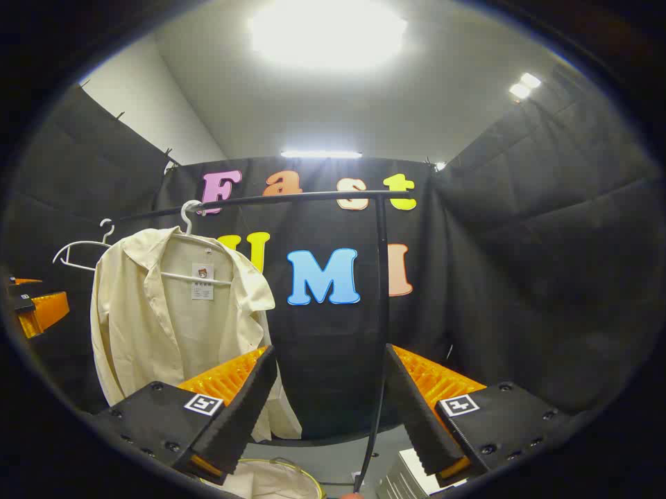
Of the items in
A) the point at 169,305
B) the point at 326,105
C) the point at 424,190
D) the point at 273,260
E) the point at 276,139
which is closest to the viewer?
the point at 169,305

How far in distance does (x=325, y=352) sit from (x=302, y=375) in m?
0.17

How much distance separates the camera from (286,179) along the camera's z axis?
119.3 cm

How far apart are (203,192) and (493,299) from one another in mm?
1605

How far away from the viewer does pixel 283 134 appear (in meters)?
2.46

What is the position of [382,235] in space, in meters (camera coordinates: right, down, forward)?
(0.090, -0.029, 0.392)

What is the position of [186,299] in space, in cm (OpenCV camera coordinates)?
(-31.1, 11.7, 38.5)

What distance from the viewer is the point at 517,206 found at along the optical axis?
0.61m

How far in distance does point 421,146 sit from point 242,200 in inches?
117.49

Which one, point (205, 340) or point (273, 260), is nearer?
point (205, 340)

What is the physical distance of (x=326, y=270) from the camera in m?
1.03

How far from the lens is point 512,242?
0.64 m

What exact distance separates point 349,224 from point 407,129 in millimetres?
2157

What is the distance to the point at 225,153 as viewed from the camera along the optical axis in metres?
2.72

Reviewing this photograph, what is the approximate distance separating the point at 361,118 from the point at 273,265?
2293 mm

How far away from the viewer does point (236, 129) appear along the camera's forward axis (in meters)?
2.27

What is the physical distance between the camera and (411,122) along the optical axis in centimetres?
217.5

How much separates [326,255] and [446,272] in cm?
60.8

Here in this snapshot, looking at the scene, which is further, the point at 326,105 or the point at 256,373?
the point at 326,105

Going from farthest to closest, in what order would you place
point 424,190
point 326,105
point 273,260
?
point 326,105, point 424,190, point 273,260

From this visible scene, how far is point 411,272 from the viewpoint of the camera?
104.6 centimetres

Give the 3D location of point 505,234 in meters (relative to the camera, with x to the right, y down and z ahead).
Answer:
(0.680, -0.072, 0.680)

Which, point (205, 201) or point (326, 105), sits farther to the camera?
point (326, 105)
